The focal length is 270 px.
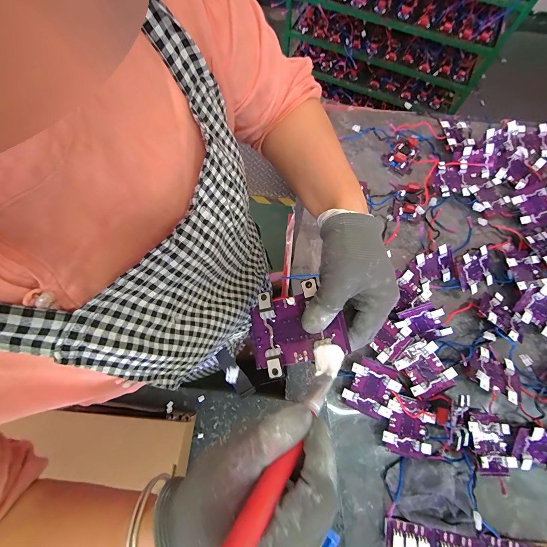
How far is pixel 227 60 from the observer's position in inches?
8.76

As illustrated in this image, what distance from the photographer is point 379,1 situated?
1053 mm

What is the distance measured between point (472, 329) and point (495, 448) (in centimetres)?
22.0

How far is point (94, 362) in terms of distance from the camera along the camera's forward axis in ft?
0.596

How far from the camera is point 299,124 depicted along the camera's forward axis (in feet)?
1.031

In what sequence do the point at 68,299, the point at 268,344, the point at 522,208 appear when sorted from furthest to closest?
the point at 522,208, the point at 268,344, the point at 68,299

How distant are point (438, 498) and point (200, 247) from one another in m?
0.583

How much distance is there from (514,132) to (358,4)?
804mm

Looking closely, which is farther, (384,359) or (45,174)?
(384,359)

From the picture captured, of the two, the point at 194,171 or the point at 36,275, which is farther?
the point at 194,171

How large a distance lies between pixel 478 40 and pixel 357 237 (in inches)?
53.37

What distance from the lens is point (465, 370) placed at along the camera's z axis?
1.769 feet

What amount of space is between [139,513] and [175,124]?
0.263 meters

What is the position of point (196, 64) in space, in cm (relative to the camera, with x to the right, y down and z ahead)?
(-5.3, -14.3, 18.7)

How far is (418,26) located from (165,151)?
4.443 feet

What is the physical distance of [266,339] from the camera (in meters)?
0.283

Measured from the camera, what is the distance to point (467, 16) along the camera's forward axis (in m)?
1.033

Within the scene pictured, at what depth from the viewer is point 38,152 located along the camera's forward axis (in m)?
0.129

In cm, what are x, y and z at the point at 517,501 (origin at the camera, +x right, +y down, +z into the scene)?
(43.4, 40.7, 48.7)

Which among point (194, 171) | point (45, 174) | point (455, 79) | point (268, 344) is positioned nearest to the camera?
point (45, 174)

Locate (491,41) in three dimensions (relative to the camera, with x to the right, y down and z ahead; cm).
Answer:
(84.3, -89.7, 105.7)

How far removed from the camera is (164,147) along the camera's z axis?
0.188m

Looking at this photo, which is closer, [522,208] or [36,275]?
[36,275]
